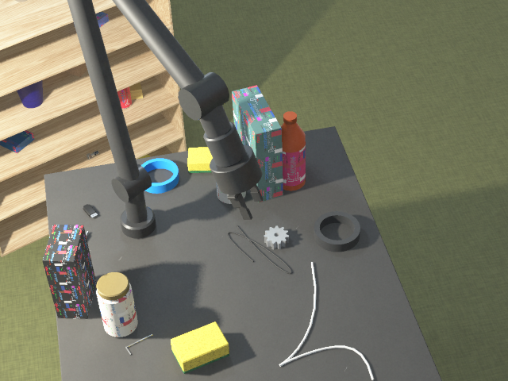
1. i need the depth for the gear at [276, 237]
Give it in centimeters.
roughly 217 centimetres
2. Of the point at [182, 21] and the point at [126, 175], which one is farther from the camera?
the point at [182, 21]
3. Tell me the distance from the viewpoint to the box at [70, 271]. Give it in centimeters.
roughly 195 centimetres
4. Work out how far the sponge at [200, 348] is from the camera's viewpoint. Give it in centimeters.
roughly 194 centimetres
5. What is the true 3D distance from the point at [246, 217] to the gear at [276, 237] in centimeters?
roughly 40 centimetres
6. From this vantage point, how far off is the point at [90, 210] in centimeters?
roughly 227 centimetres
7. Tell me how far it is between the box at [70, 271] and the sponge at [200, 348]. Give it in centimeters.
roughly 29 centimetres
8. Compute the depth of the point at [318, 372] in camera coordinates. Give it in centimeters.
roughly 193 centimetres
